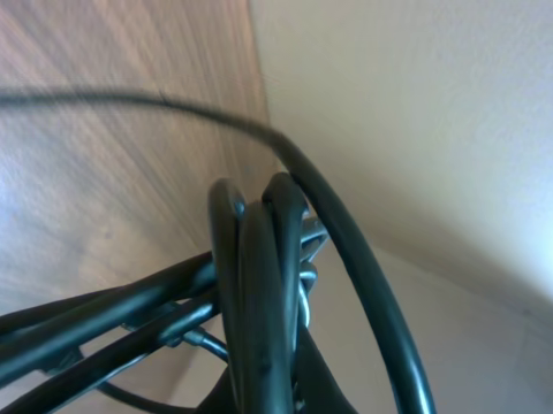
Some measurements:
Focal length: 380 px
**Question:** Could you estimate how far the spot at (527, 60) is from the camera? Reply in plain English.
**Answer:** The distance between the lens and the spot at (527, 60) is 13.4 inches.

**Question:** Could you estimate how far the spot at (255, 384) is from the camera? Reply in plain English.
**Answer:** The distance between the lens and the spot at (255, 384) is 2.4 inches.

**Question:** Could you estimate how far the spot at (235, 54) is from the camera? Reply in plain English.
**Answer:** The distance between the lens and the spot at (235, 54) is 18.3 inches.

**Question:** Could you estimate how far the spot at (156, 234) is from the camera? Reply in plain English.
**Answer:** The distance between the lens and the spot at (156, 234) is 18.7 inches.

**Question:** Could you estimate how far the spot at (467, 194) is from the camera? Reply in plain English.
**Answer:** The distance between the lens and the spot at (467, 194) is 22.4 inches.

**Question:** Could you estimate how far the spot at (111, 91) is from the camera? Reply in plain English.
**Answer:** The distance between the lens and the spot at (111, 91) is 12.3 inches.

